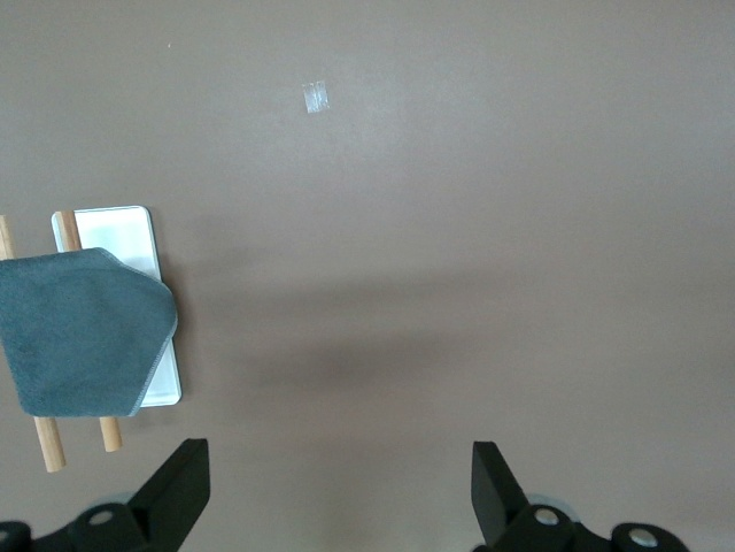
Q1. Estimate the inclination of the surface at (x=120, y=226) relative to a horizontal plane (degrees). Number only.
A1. 2

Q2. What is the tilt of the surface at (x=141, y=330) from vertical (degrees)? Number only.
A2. 38

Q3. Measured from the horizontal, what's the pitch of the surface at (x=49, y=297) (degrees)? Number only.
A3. 37

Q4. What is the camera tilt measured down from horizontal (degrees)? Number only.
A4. 79

